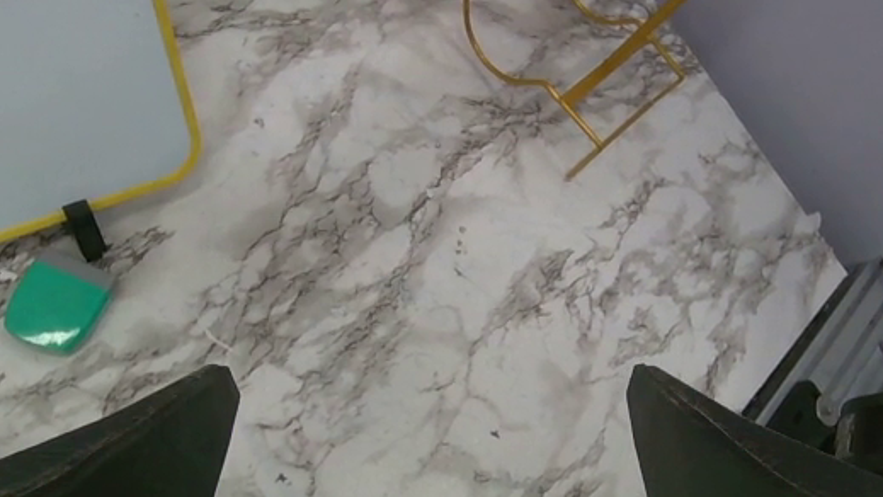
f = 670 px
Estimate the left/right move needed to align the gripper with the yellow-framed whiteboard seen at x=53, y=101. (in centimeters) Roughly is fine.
left by 20
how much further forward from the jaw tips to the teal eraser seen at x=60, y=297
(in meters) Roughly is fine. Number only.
0.15
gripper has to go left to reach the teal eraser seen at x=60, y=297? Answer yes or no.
yes
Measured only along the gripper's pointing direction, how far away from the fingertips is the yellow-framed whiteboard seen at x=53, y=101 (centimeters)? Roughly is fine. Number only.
21
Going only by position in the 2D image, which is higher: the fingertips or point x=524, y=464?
the fingertips
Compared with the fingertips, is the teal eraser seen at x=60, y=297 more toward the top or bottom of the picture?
top
